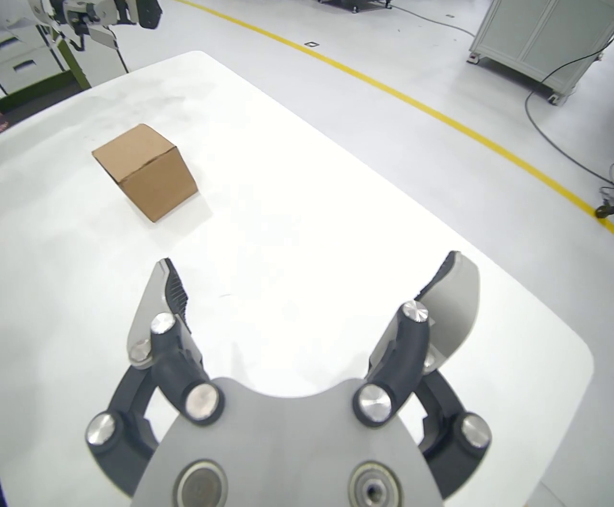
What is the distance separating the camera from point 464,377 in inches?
8.97

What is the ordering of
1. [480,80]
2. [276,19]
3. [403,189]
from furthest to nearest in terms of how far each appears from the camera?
[276,19], [480,80], [403,189]

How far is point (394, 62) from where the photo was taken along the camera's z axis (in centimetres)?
192.8

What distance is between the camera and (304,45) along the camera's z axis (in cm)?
194.9

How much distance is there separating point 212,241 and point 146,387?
250 millimetres

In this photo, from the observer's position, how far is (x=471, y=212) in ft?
3.800

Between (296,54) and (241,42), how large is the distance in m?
0.567

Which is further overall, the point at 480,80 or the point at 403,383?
the point at 480,80

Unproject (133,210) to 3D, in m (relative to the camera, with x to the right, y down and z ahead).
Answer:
(-0.253, -0.045, 0.332)

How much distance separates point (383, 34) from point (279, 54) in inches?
46.33

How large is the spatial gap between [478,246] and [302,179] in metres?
1.087

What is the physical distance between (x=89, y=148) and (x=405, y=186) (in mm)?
1277

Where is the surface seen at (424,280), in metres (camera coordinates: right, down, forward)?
(0.154, 0.050, 0.285)

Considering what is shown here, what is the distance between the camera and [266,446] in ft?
0.168

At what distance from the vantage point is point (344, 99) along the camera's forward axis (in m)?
1.599

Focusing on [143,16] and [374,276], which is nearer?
[374,276]

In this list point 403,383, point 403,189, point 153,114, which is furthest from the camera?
point 403,189

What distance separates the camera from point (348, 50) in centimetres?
197.4

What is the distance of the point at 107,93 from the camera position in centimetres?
47.7

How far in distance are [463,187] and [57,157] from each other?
1619mm

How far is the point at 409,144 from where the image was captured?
55.58 inches

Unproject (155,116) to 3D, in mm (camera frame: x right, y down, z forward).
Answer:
(-293, -247, 440)

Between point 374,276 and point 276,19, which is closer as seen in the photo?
point 374,276
